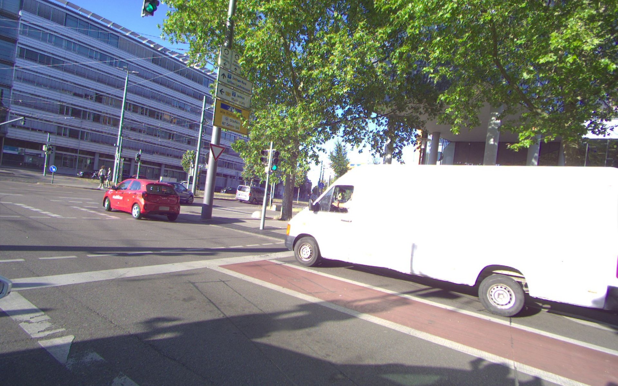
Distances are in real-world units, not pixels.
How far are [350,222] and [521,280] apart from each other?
3325mm

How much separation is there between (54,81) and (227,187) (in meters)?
38.6

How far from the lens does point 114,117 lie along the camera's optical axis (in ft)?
183

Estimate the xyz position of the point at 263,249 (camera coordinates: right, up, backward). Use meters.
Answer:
(-1.35, -1.33, -9.11)

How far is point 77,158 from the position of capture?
51.7 m

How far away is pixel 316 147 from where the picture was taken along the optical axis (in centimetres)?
1599

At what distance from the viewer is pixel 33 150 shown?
49.4 metres

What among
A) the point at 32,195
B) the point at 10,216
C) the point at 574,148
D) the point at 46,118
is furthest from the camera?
the point at 46,118

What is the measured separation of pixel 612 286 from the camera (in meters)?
4.76

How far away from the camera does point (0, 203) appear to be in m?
11.3

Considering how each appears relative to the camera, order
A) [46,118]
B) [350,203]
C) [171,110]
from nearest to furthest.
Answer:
[350,203] → [46,118] → [171,110]

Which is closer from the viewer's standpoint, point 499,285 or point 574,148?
point 499,285

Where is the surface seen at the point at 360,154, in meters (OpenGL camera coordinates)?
(2.82, 2.58, -17.93)

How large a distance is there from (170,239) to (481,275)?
7716 mm

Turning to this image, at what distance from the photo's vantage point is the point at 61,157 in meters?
55.1

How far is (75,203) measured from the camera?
14.5 metres

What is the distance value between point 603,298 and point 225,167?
7796 centimetres

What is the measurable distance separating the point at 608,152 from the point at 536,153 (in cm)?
1022

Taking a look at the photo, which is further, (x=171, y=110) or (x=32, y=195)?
(x=171, y=110)

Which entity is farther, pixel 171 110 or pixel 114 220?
pixel 171 110

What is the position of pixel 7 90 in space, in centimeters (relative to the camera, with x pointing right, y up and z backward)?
(-4416, 1555, -4628)

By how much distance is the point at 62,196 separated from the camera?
55.4 ft

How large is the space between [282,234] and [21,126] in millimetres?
54868
